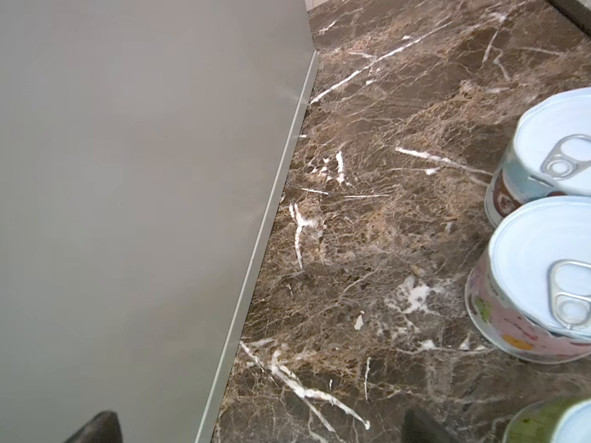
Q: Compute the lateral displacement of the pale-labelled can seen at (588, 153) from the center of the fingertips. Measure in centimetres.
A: That's 19.1 cm right.
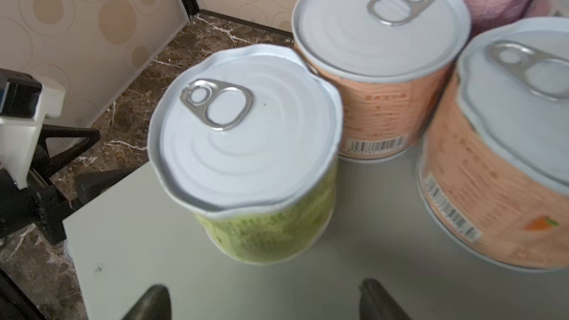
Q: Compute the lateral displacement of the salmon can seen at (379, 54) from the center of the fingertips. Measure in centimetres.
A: That's 5.0 cm right.
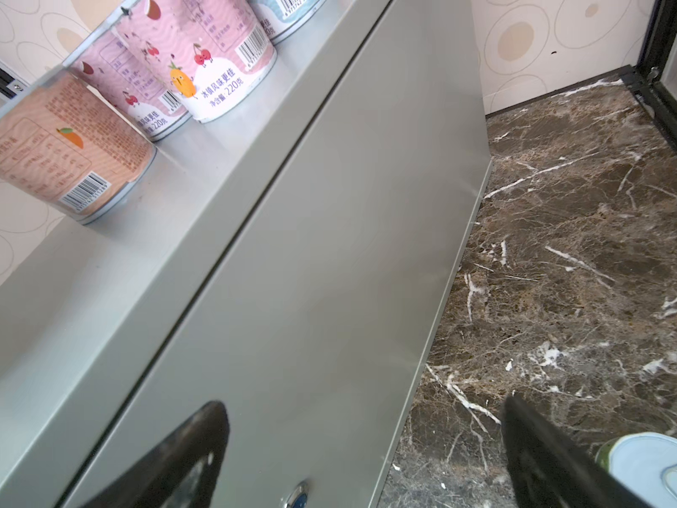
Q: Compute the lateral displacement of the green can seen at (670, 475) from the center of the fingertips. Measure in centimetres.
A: That's 23.7 cm right.
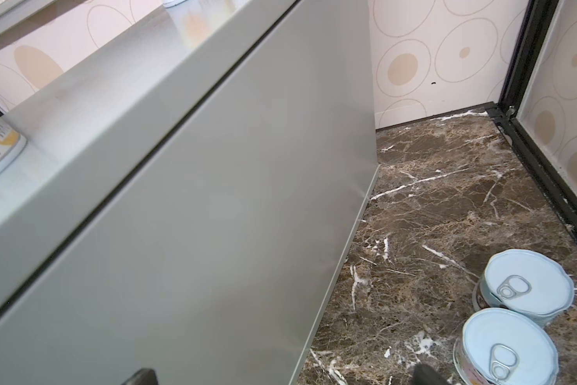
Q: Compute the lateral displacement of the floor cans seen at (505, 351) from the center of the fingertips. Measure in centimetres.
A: That's 22.0 cm right.
